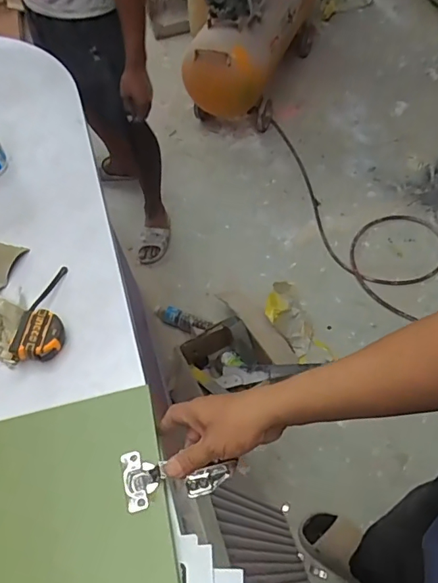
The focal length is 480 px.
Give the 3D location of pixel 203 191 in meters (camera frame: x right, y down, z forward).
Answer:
(-0.063, -0.413, 1.992)

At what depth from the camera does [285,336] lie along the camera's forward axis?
1545mm

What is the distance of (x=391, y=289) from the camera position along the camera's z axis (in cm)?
165.9

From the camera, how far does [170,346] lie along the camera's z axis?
164.1cm

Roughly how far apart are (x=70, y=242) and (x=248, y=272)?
107.3cm

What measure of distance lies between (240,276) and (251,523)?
32.81 inches

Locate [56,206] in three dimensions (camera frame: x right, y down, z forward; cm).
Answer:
(-26.4, -13.9, 78.8)

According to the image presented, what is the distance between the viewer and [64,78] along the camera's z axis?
3.239 feet

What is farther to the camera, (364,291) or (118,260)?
(364,291)

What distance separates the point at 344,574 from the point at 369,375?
3.292 feet

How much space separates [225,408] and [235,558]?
2.853 ft

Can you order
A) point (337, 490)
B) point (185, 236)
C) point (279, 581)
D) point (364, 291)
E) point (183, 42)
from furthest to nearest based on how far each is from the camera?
point (183, 42) → point (185, 236) → point (364, 291) → point (337, 490) → point (279, 581)

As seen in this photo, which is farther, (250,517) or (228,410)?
(250,517)

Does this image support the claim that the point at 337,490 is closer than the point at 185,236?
Yes

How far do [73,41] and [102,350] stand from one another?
0.97m

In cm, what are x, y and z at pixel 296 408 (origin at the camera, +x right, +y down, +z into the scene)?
(7.5, 11.4, 46.8)

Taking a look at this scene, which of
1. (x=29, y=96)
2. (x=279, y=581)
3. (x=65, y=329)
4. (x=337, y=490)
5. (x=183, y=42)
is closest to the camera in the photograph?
(x=65, y=329)

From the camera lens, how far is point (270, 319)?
147.9cm

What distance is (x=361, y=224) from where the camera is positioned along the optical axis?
183.3 cm

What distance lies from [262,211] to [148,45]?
1.27 m

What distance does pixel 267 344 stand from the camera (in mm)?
1494

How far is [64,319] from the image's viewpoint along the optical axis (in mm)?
673

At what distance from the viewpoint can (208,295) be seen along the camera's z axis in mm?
1758
